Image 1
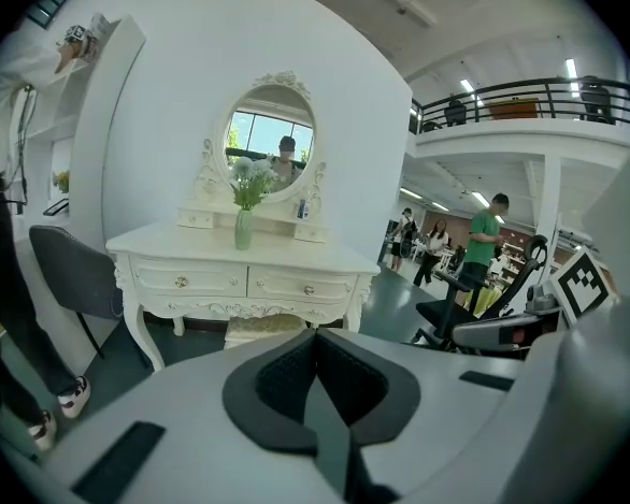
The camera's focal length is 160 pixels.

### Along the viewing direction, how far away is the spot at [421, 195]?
428.0 centimeters

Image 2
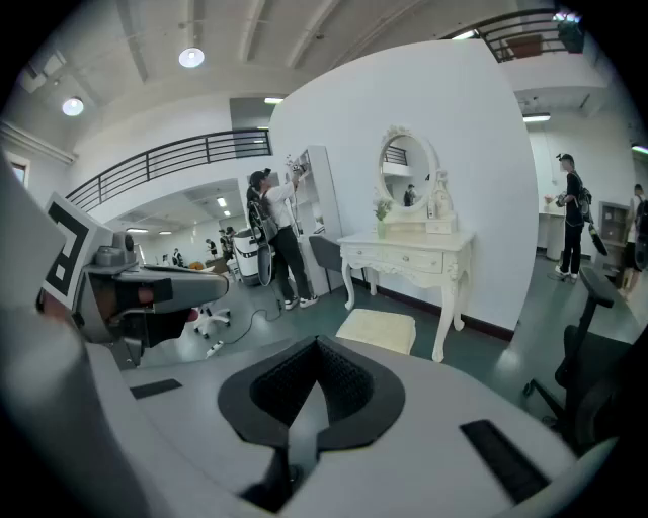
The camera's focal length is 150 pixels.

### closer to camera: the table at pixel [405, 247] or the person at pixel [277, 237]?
the table

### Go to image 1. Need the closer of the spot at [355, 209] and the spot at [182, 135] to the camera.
the spot at [182, 135]

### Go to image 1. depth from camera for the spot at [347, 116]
71.7 centimeters

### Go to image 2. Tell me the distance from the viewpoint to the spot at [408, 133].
84.0 centimeters

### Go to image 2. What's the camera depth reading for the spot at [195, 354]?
116.1 centimeters

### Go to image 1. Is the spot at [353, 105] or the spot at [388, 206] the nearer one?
the spot at [353, 105]

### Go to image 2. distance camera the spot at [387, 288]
154.8 centimeters

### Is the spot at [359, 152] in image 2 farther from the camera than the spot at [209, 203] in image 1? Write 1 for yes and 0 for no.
1

